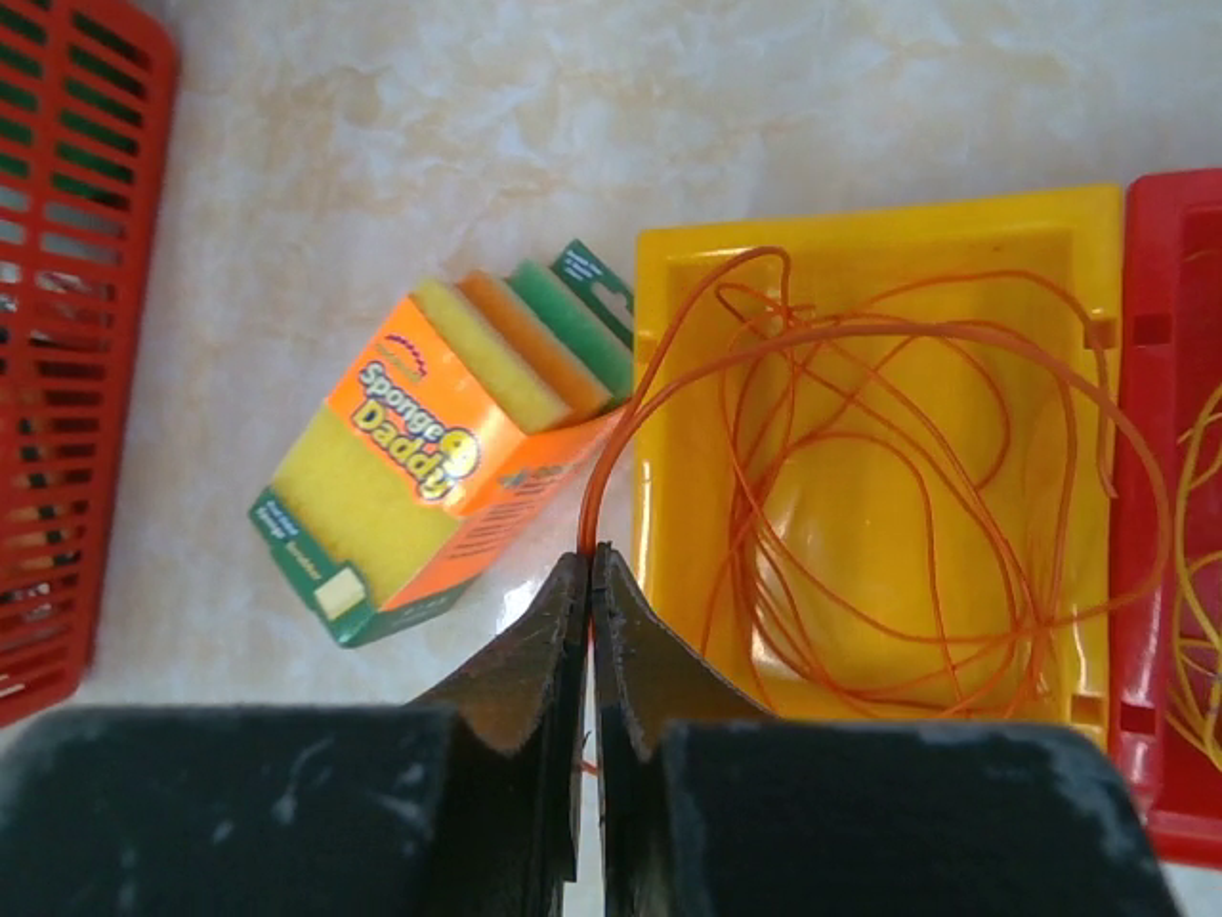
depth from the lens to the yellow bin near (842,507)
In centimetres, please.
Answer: 26.7 cm.
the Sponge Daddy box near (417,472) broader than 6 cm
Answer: Yes.
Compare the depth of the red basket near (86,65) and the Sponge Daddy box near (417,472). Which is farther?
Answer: The red basket.
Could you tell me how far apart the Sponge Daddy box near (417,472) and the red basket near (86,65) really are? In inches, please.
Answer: 11.0 in.
